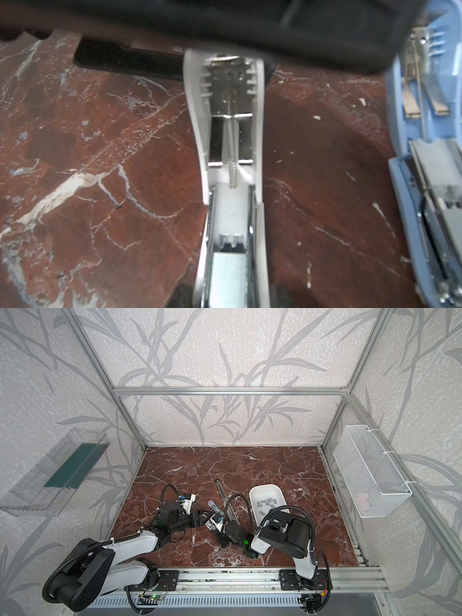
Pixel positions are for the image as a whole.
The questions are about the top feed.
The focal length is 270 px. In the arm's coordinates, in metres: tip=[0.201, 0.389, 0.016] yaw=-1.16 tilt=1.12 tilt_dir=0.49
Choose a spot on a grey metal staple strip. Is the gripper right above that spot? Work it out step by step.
Grey metal staple strip: at (225, 283)
Spot straight below the gripper: (224, 298)
Error right in the image ≈ 0.001 m
Error up in the image ≈ 0.003 m
Image right, in the arm's axes = (cos(yaw), sin(yaw)) = (cos(-1.16), sin(-1.16)) = (0.399, -0.917)
Image up, in the arm's axes = (-sin(yaw), cos(yaw)) = (0.917, 0.399)
Move = error right · image right + error up · image up = 0.001 · (0.399, -0.917) + 0.003 · (0.917, 0.399) = (0.003, 0.000) m
New position = tip + move = (0.201, 0.389) + (0.003, 0.000) = (0.204, 0.389) m
Length of the move = √(0.003² + 0.000²) = 0.003 m
Lined up (within 0.02 m)? 0.003 < 0.02, so yes
